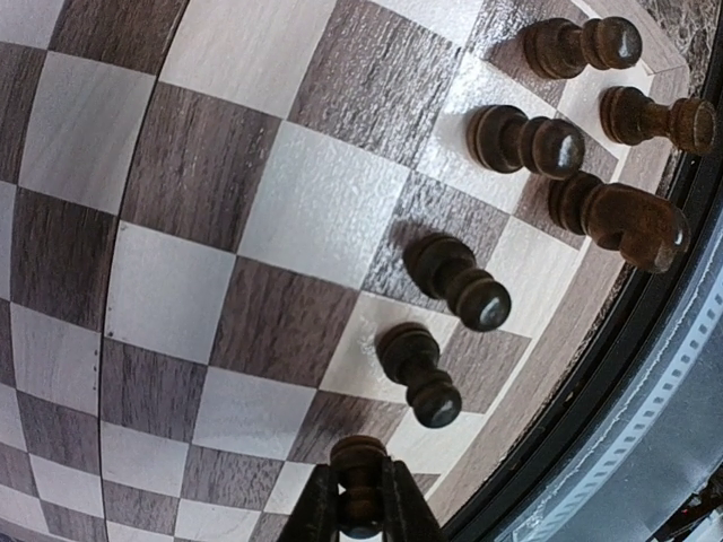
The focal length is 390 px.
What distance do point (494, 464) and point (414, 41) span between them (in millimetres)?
146

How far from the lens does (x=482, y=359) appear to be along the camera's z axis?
0.356 ft

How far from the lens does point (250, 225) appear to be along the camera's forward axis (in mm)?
80

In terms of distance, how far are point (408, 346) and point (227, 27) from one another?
81mm

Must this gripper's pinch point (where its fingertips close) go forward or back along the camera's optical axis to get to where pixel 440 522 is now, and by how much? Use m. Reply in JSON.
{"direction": "forward", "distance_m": 0.052}

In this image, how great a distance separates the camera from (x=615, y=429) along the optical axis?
0.184 meters

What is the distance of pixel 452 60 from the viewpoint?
0.244ft

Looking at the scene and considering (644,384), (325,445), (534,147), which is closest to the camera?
(534,147)

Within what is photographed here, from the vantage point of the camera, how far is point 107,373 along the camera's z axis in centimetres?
8.6

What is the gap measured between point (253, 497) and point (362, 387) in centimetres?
5.9

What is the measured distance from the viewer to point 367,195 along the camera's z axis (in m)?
0.083

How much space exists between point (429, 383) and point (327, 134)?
56 millimetres

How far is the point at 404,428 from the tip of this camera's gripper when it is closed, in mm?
26

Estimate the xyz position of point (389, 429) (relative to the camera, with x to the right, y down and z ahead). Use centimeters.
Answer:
(1.1, 4.8, 11.2)

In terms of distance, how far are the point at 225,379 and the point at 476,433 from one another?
0.281ft

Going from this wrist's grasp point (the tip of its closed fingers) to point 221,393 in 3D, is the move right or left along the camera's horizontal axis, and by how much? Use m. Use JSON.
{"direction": "left", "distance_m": 0.037}

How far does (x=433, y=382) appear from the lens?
0.079 metres

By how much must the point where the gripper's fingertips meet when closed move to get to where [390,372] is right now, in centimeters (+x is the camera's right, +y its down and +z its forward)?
(0.7, -2.9, 0.1)

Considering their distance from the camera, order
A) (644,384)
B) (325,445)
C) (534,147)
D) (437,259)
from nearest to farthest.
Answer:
1. (534,147)
2. (437,259)
3. (325,445)
4. (644,384)

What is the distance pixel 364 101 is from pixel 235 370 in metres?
0.070

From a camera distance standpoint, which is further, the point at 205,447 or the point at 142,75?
the point at 205,447

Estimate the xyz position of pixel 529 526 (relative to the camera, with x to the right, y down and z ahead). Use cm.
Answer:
(12.1, 17.4, 20.6)

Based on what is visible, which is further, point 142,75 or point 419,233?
point 419,233

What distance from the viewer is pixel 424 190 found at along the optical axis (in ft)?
0.279

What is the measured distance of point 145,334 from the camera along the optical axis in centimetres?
8.4

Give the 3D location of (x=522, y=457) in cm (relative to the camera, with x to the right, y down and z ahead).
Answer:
(9.3, 10.1, 18.1)
